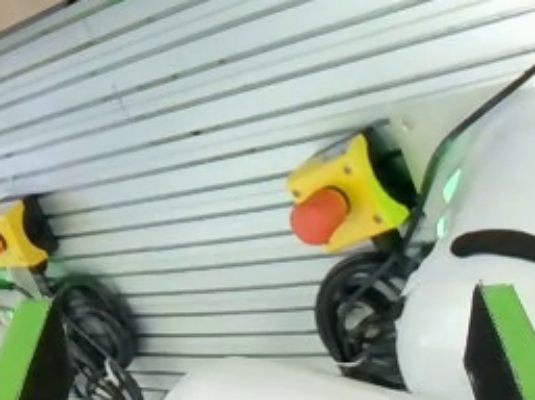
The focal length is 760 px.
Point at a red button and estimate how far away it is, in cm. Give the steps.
Pixel: (313, 219)
Endpoints: (299, 236), (341, 194)
Span in the image = √((341 - 299)² + (236 - 194)²) = 59 px
True span ≈ 4.8 cm
Distance = focal length × true span / span in the image = 760 × 4.8 / 59 = 61.8 cm
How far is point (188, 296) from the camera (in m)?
0.849
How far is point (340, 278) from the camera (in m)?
0.693
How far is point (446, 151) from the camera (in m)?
0.581
